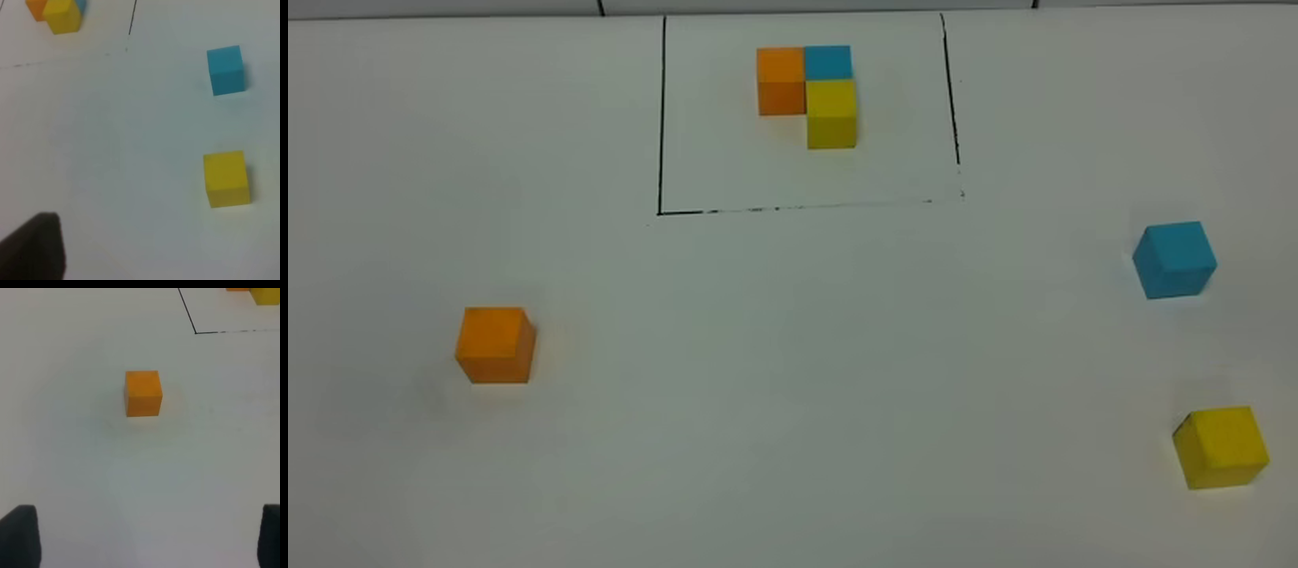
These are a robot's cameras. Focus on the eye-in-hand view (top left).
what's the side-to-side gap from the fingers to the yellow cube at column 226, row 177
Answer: Right: 3.8 centimetres
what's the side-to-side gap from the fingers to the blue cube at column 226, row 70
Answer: Right: 4.7 centimetres
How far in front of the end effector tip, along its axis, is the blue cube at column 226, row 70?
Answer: 31.6 centimetres
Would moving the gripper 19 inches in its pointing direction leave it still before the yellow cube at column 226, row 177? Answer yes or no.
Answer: No
